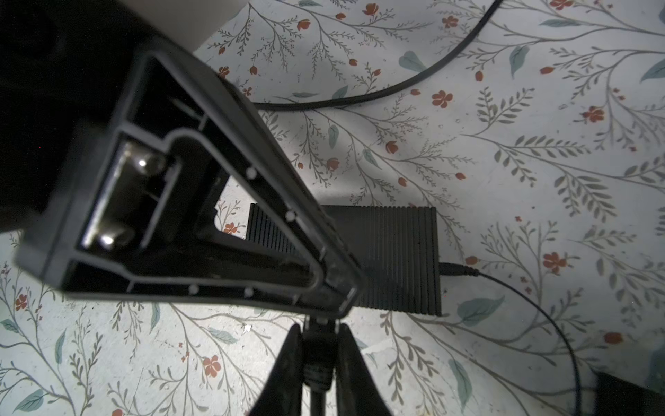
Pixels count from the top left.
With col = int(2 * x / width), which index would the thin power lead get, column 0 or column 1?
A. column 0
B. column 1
B
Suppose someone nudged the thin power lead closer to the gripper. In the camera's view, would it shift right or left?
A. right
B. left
B
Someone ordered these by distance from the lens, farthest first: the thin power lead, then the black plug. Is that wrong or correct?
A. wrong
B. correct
B
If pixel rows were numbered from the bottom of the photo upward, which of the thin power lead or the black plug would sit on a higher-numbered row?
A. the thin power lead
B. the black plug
A
